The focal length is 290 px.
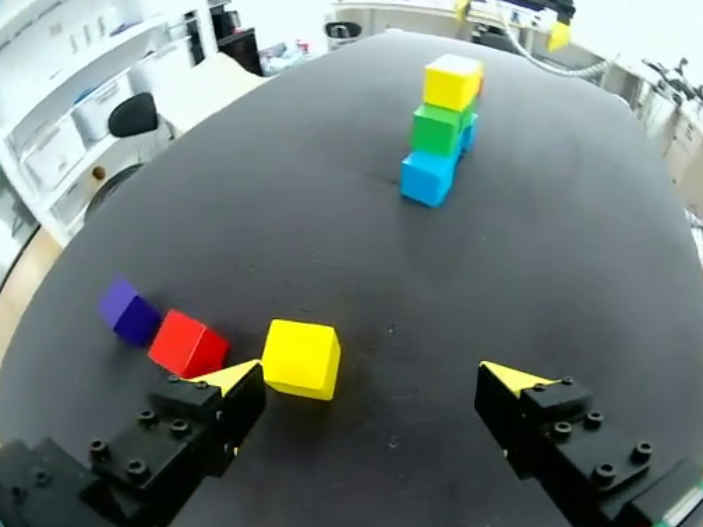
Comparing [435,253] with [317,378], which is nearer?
[317,378]

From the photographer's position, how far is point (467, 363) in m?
0.144

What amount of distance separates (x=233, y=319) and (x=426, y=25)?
3498 mm

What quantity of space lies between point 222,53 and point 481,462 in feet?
5.797

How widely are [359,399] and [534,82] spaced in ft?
1.952

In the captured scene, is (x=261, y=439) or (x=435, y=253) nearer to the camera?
(x=261, y=439)

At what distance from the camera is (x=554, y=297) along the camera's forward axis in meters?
0.160

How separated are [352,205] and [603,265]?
0.209 m

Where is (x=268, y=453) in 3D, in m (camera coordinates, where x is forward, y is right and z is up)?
(0.124, -0.044, -0.098)

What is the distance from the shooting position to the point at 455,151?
21.0 cm

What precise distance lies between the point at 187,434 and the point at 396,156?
0.256 m

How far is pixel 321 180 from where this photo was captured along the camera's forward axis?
9.46 inches

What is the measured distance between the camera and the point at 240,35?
127.5 cm

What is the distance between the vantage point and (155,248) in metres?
0.211

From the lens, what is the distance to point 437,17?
2191mm

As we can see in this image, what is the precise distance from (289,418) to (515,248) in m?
0.181

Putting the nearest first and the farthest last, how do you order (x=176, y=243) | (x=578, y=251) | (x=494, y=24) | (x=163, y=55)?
(x=578, y=251), (x=176, y=243), (x=163, y=55), (x=494, y=24)

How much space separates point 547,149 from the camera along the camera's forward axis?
0.850 ft

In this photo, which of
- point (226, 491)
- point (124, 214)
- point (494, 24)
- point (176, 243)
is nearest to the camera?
point (226, 491)

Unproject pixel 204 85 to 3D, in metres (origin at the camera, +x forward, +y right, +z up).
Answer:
(1.112, -0.734, 0.858)

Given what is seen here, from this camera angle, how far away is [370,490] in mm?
111

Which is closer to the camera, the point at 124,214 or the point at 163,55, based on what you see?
the point at 124,214

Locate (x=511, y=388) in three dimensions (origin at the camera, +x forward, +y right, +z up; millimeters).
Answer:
(74, 48, -38)
